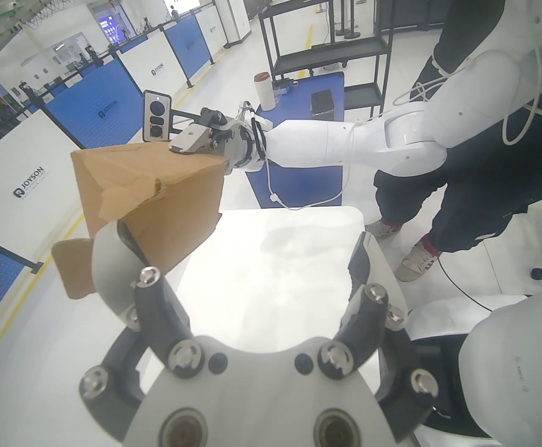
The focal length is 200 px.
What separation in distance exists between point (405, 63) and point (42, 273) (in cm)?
520.8

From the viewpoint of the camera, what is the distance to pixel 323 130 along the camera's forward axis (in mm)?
344

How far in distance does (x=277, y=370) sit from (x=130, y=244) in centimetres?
8.0

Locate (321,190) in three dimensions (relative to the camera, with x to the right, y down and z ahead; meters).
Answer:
(0.239, -0.136, 0.837)

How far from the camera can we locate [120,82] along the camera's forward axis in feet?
9.413

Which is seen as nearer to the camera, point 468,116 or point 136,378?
point 136,378

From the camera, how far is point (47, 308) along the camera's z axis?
172.4 cm

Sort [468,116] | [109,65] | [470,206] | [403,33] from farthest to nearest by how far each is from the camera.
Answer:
1. [403,33]
2. [109,65]
3. [470,206]
4. [468,116]

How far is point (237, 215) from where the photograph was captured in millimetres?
811

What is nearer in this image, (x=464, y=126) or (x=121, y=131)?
(x=464, y=126)

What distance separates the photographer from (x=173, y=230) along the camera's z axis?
0.529 ft

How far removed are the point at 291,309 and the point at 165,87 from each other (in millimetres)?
4580

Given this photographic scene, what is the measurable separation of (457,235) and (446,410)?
60.6 centimetres

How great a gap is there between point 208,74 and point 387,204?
520.2cm

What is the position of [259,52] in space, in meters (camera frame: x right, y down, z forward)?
(-0.092, -3.817, 4.364)

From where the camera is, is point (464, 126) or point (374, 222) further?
point (374, 222)

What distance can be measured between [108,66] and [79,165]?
3958 millimetres

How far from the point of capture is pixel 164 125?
0.275 meters

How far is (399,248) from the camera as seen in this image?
121.6 cm

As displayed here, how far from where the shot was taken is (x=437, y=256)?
3.344 ft

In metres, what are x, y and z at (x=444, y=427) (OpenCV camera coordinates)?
(0.587, 0.661, 0.559)

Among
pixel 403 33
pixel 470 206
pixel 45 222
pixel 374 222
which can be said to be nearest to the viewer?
pixel 470 206

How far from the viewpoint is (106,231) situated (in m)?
0.092
